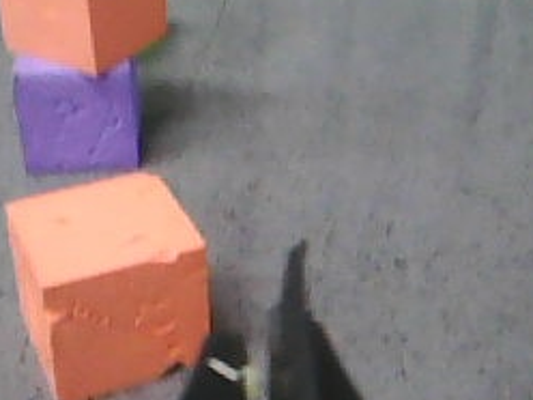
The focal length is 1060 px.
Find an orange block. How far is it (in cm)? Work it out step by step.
Location: (112, 274)
Endpoints: (91, 184), (139, 383)
Apparent span = √((139 − 91)² + (383 − 184)²) = 205 px
Real span ≈ 8.0 cm
Depth = focal length × real span ÷ apparent span = 1060 × 8.0 ÷ 205 = 41.4 cm
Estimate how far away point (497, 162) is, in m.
0.552
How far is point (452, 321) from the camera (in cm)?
44.2
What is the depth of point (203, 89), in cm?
63.0
